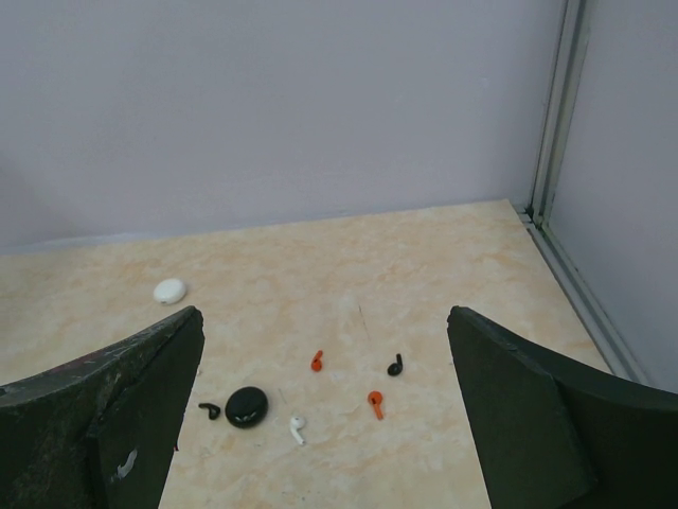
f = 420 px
- Of the spot at column 73, row 217 and the spot at column 541, row 100, which lies nearer to the camera?
- The spot at column 541, row 100
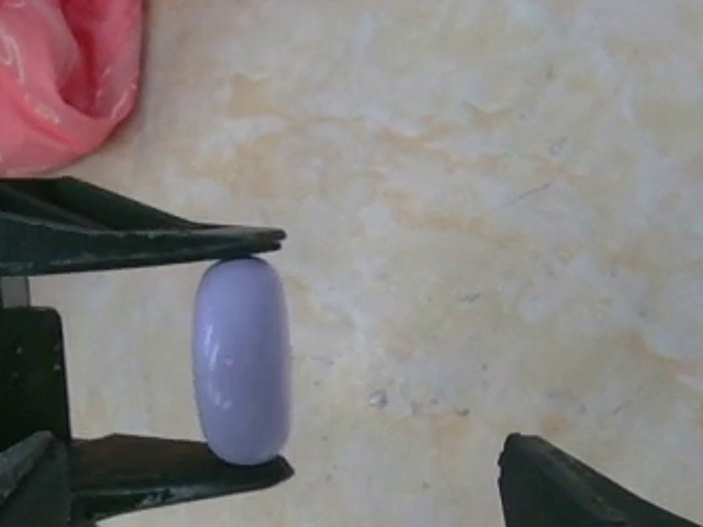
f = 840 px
- Of the spot at column 65, row 144 and the spot at column 384, row 350, which lies nearer to the camera?
- The spot at column 384, row 350
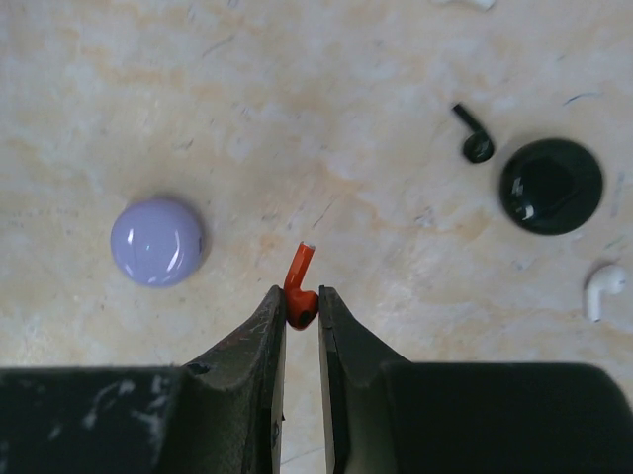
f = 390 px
- Of the spot at column 491, row 282 and the spot at column 270, row 335, which lies nearer to the camera?
- The spot at column 270, row 335
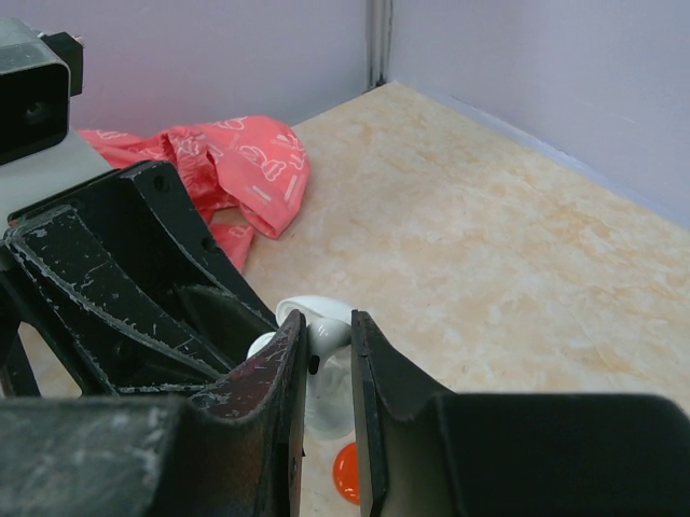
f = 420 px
- Of the spot at column 125, row 361 and the spot at column 616, row 93, which lies nearer to the camera?
- The spot at column 125, row 361
